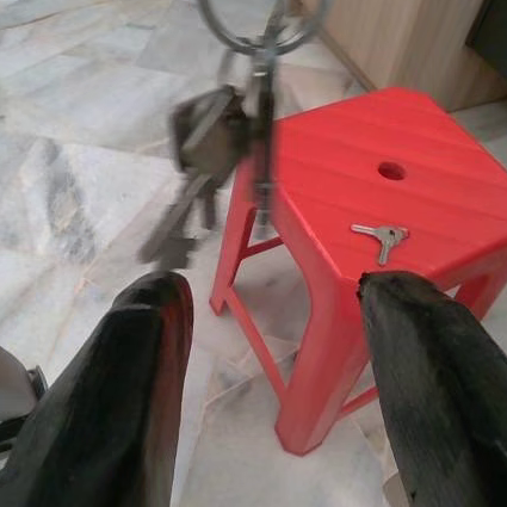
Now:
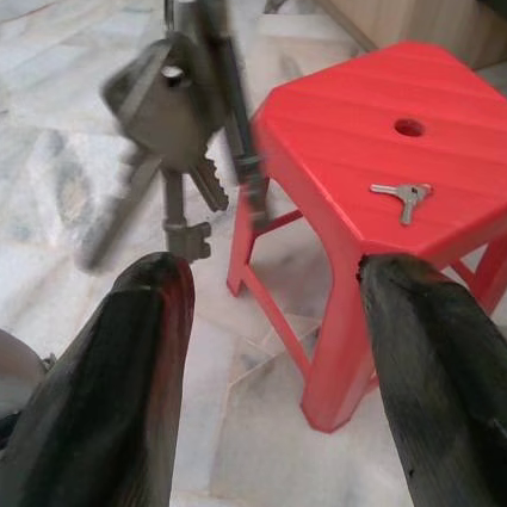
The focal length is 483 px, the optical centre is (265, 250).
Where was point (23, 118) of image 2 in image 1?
[19, 125]
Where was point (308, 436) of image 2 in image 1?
[280, 457]
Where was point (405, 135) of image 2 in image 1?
[387, 178]
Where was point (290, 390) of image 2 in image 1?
[265, 411]
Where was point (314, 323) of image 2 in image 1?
[292, 347]
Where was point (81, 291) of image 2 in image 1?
[65, 301]
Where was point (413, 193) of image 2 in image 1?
[391, 235]
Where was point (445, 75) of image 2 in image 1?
[429, 122]
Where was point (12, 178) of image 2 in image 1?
[4, 184]
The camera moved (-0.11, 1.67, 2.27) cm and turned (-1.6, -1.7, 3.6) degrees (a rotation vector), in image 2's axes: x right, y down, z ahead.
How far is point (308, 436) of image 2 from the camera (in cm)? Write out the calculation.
Match in image 1: (280, 457)
Lens distortion: small
Without the rotation = (280, 457) rotated by (1.6, 1.7, -3.6) degrees = (307, 440)
Shift in y = 440 - 436 = 4 px, too small to triangulate
Depth by eye ≈ 75.2 cm
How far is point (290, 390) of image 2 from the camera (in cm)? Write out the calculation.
Match in image 1: (265, 411)
Lens distortion: small
Without the rotation = (265, 411) rotated by (1.6, 1.7, -3.6) degrees = (289, 396)
Shift in y = 396 - 390 = 6 px, too small to triangulate
Depth by eye ≈ 78.8 cm
